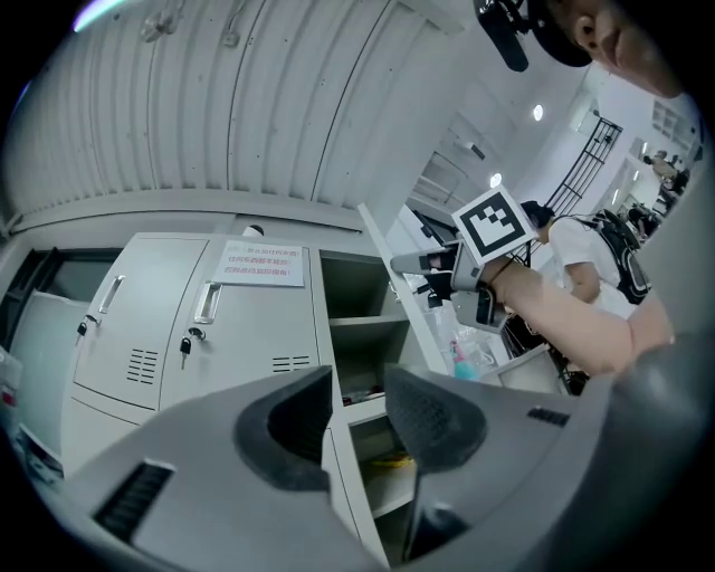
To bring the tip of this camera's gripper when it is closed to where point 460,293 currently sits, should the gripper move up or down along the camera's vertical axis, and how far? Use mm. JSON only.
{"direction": "up", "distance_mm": 43}

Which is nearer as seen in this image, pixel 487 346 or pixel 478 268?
pixel 478 268

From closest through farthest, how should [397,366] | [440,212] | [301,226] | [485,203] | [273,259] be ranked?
1. [397,366]
2. [485,203]
3. [273,259]
4. [301,226]
5. [440,212]

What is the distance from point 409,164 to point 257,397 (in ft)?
4.925

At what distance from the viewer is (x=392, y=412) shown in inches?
3.50

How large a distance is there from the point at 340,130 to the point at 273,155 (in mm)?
544

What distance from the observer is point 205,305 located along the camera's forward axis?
0.898 feet

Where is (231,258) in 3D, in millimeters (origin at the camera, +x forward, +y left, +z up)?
(367, 324, 68)

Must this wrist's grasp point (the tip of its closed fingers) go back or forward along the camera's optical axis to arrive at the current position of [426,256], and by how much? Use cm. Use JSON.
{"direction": "forward", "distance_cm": 10.4}

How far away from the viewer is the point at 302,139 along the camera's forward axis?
0.987 meters

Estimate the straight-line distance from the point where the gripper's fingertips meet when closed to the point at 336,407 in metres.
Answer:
0.227

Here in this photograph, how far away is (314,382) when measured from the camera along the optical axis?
74mm

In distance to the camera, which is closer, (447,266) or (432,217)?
(447,266)

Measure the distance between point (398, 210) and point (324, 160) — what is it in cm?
75.9

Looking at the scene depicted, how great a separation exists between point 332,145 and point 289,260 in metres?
1.205

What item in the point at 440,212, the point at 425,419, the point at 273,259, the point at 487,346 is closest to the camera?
the point at 425,419

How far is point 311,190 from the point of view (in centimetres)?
133.4

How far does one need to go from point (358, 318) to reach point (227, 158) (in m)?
1.504

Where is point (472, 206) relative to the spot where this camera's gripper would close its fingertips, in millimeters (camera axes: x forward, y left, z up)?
(43, -113, 139)

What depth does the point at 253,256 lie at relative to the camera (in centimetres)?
39.7

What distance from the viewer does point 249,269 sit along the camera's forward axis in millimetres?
369

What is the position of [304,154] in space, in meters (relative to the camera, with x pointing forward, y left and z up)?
(1.086, 0.428, 1.015)

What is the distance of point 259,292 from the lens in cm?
34.7

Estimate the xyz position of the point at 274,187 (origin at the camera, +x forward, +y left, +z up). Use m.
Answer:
(1.217, 0.717, 0.827)

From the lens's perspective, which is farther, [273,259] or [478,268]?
[273,259]

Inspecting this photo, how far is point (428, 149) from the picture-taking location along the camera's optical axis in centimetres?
101.9

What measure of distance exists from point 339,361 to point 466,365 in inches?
19.38
